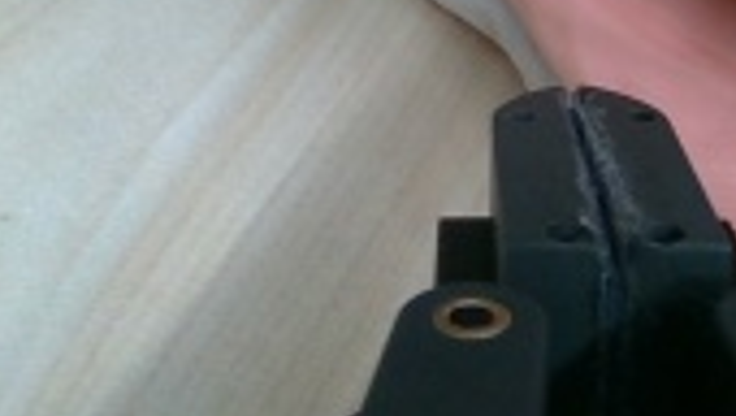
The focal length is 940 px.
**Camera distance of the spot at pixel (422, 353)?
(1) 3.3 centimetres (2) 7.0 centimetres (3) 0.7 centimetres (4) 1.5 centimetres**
(2)

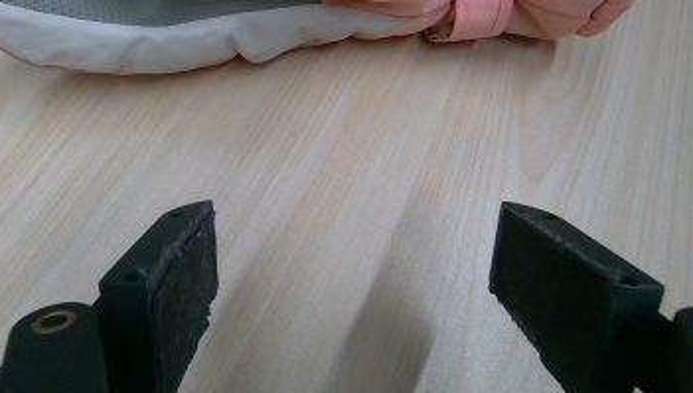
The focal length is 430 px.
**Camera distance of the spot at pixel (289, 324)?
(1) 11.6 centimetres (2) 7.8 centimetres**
(1)

